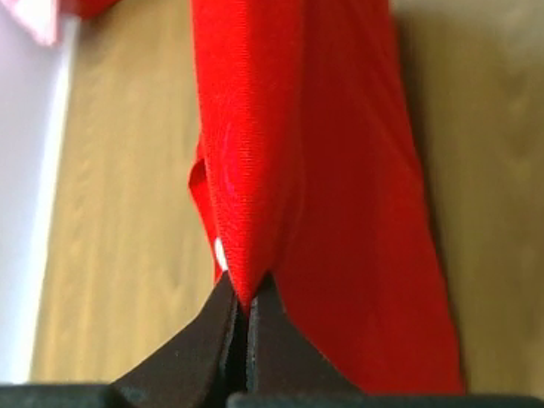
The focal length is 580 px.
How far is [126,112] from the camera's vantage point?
0.581m

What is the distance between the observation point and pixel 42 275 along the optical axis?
0.635 m

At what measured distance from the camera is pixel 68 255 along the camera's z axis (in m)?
0.601

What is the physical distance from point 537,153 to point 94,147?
0.455m

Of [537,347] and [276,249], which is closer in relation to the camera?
[276,249]

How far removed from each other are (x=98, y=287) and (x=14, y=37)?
1.088 feet

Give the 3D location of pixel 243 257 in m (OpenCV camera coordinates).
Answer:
(-0.006, 0.011, 0.124)

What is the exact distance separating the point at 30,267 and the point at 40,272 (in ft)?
0.082

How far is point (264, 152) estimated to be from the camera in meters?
0.126

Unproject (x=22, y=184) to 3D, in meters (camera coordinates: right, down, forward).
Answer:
(-0.287, -0.022, 0.667)

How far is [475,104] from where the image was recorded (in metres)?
0.323

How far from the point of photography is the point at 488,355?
0.289m

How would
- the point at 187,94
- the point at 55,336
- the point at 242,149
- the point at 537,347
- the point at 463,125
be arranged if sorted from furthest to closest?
the point at 55,336 > the point at 187,94 > the point at 463,125 > the point at 537,347 > the point at 242,149

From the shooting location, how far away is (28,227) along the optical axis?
0.665 m

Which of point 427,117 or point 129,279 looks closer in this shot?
point 427,117

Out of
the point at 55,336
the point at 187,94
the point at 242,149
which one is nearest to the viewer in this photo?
the point at 242,149

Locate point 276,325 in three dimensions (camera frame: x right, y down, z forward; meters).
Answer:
(0.001, 0.022, 0.107)

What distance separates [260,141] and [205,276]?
333 mm

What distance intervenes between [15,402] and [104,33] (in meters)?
0.671

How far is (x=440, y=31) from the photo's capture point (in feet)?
1.142

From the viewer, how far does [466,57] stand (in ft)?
1.094

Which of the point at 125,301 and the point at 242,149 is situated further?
the point at 125,301

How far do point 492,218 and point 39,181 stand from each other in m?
0.542
